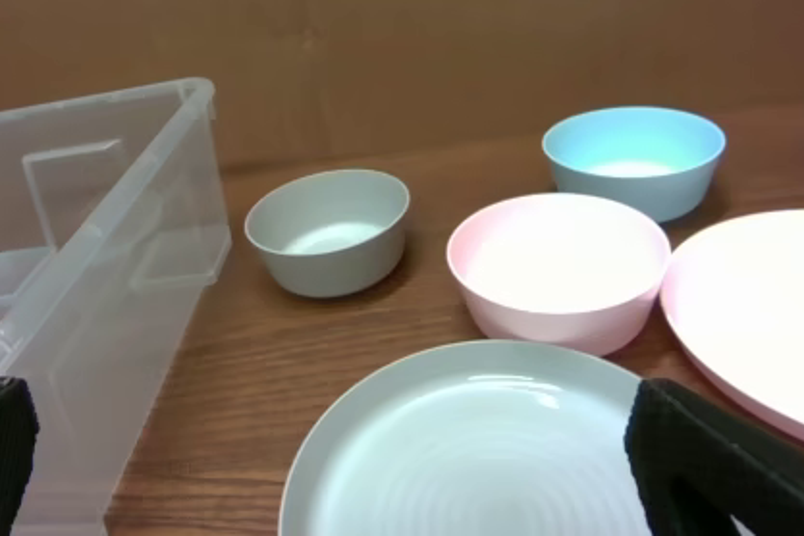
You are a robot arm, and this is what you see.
To push the pink plate at (801,288) off the farther of the photo's left and right edges, which side of it do I poke, right or left?
[a] right [b] left
Answer: [a]
Suppose the pink plate at (801,288) gets nudged to the right in the picture; would it end up more centred?
[a] no [b] yes
Answer: [a]
